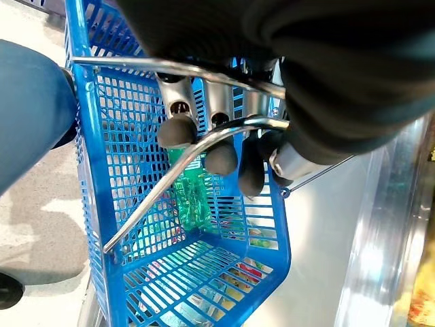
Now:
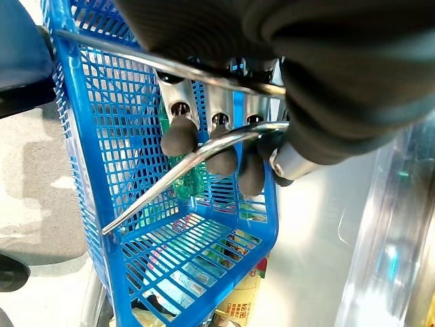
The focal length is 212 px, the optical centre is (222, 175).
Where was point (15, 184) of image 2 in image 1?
[13, 199]
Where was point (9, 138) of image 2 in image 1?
hidden
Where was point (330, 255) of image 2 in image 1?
[326, 264]
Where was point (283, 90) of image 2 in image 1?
on the gripper
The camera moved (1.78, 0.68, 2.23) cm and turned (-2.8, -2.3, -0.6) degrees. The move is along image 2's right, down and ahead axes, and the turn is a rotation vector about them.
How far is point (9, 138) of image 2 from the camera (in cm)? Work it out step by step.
Same point in image 1: hidden, so can't triangulate
Depth ~ 55.3 cm
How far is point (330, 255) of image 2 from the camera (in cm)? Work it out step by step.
Same point in image 1: (326, 264)
Lens distortion: small
Without the rotation = (326, 264) rotated by (2.8, 2.3, 0.6) degrees = (334, 255)
Disparity in x = 334 - 330 = 4 px, too small to triangulate
Depth ~ 40.8 cm
